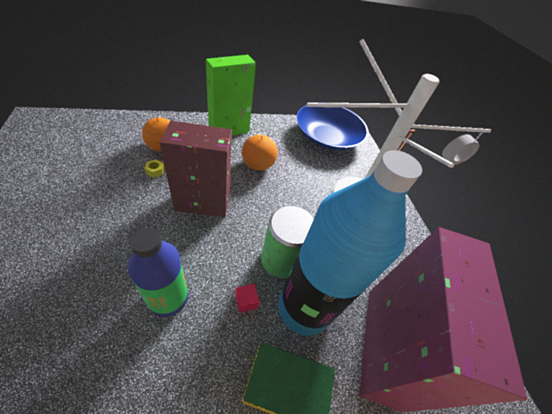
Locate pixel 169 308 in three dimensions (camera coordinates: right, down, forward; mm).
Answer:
(-148, 141, 384)

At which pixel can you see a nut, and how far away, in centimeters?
[156,165], 57.8 centimeters

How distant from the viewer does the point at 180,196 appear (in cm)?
48.8

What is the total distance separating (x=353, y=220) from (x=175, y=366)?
0.31 m

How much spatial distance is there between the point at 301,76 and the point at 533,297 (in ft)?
7.09

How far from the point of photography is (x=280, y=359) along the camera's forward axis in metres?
0.36

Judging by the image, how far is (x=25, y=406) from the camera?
0.32 meters

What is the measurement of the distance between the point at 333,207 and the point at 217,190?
0.888 feet

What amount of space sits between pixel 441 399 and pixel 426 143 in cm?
210.9

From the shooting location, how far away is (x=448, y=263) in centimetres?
29.3

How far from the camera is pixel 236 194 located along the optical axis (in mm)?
570

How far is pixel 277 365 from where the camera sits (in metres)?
0.35

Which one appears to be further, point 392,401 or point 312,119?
point 312,119

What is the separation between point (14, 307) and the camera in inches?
15.07

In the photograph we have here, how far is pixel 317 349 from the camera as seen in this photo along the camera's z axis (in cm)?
40.9

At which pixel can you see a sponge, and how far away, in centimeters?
[288, 383], 34.4 centimeters

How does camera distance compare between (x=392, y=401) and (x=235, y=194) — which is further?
(x=235, y=194)

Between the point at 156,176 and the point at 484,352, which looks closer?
the point at 484,352

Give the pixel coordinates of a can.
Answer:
[284,239]

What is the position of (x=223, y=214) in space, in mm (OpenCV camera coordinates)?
(-100, 15, 525)
